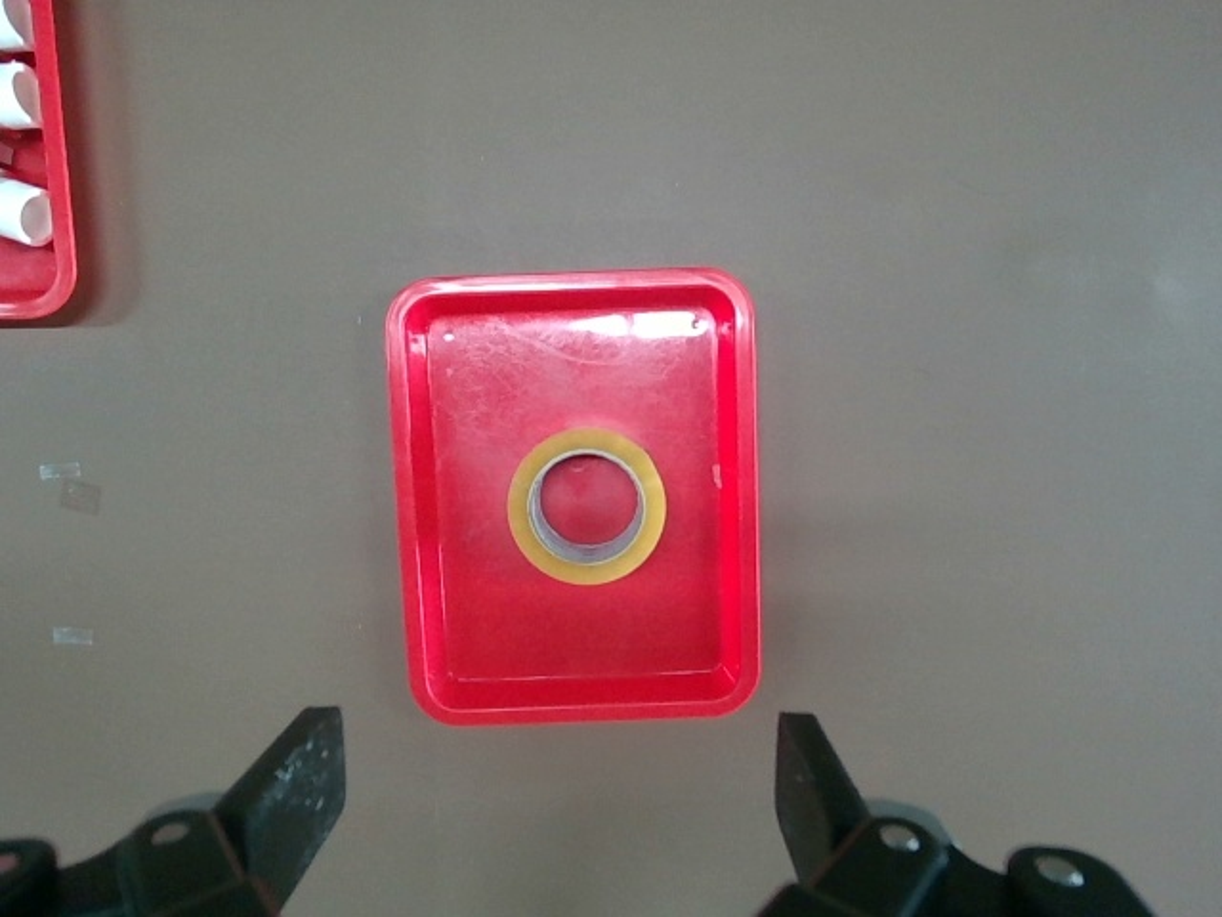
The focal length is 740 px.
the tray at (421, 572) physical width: 0.268 meters.
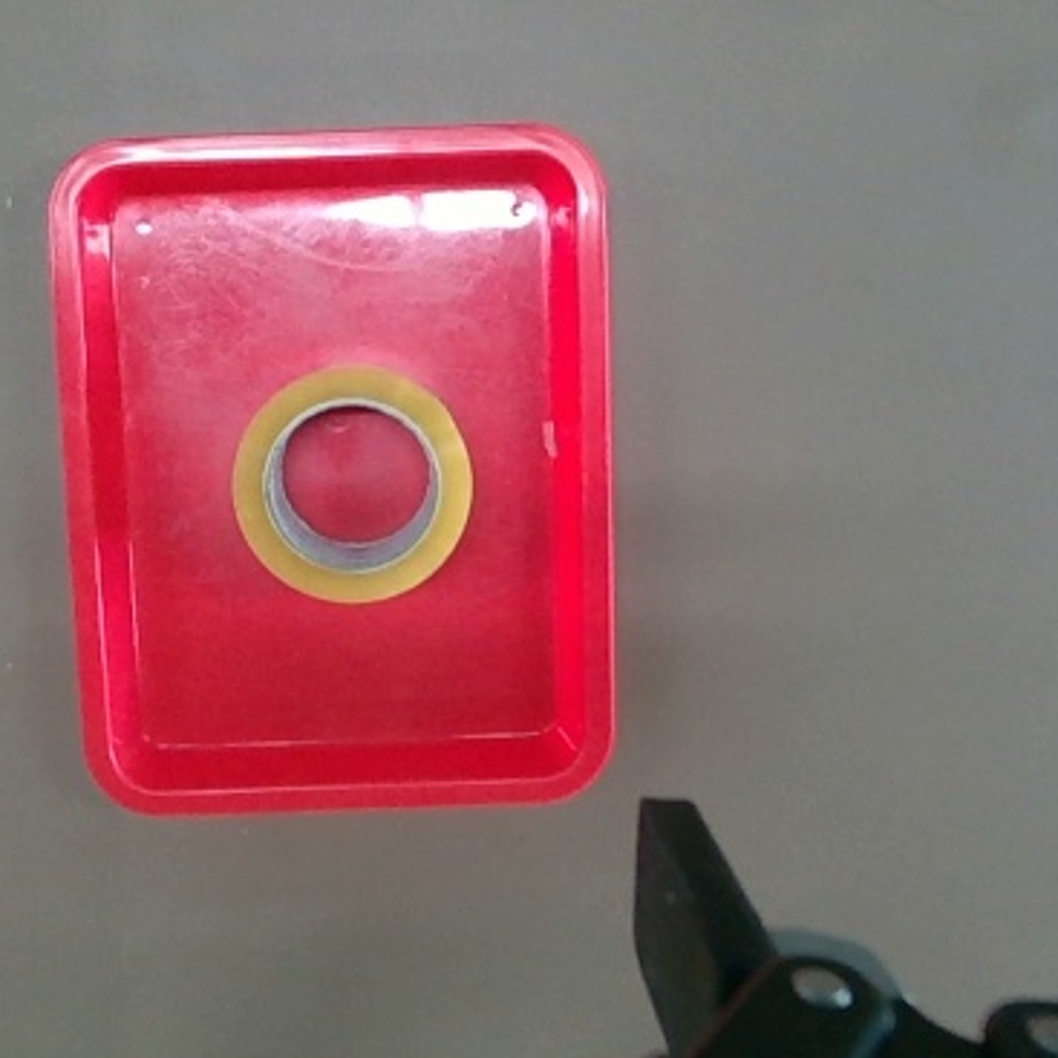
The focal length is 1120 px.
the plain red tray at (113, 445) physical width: 0.269 meters.
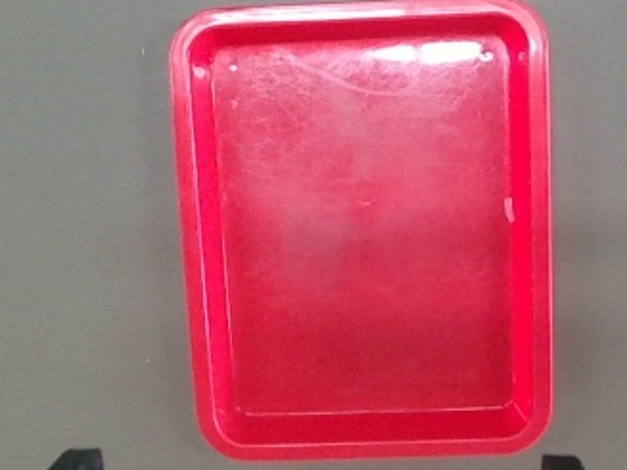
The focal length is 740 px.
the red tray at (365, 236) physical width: 0.269 meters.
